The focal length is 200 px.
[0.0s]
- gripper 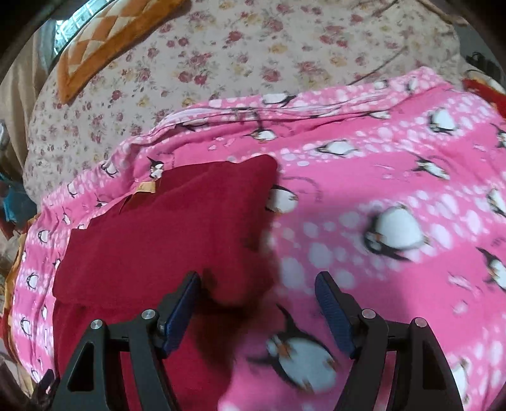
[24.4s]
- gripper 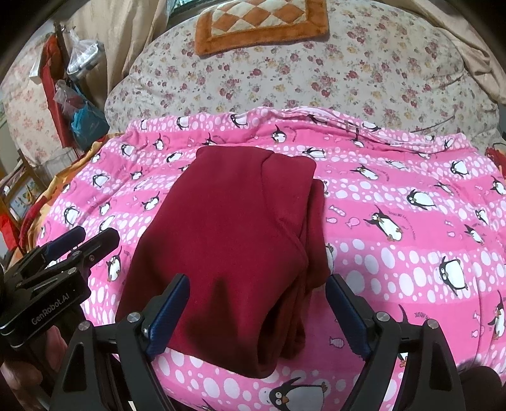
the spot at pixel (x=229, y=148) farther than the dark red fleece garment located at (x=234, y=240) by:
8cm
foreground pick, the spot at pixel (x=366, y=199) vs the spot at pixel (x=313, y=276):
the spot at pixel (x=313, y=276)
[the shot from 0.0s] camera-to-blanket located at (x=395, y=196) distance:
14cm
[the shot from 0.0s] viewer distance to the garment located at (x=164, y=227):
17cm
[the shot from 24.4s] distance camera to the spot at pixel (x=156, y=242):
18cm
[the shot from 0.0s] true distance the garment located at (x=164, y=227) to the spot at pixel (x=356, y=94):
31cm
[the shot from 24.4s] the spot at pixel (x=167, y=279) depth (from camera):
16cm
